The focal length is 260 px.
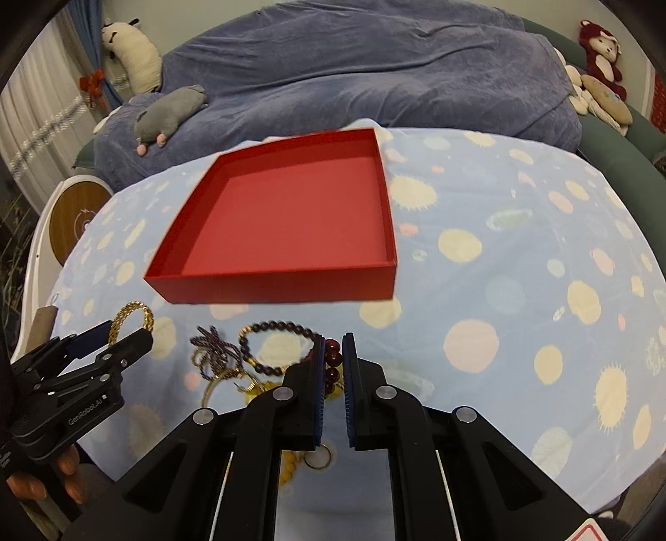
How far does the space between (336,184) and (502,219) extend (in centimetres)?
21.1

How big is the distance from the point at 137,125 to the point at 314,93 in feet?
2.63

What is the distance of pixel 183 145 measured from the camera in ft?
2.66

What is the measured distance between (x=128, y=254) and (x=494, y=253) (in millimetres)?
512

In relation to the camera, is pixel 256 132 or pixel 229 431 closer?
pixel 229 431

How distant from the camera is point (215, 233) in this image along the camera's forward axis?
11.90 inches

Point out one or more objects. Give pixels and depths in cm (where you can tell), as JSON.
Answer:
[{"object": "dark red bead bracelet", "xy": [332, 359]}, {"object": "purple bead bow", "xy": [212, 350], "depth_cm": 20.8}, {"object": "light blue spotted cloth", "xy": [500, 258], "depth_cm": 21.9}]

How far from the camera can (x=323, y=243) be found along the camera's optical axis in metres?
0.26

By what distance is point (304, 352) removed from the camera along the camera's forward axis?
0.20m

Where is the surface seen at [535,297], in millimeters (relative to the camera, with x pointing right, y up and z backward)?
(189, -16, -189)

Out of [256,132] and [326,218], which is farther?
[256,132]

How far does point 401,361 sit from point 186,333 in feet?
0.67

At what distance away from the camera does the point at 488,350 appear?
175 millimetres

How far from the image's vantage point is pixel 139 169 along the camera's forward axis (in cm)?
85.5

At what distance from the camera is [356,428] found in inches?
2.44

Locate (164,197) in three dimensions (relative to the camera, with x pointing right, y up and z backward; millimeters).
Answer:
(-329, 159, -404)

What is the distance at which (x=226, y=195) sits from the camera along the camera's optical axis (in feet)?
1.15

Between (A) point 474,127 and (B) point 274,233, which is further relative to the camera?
(A) point 474,127
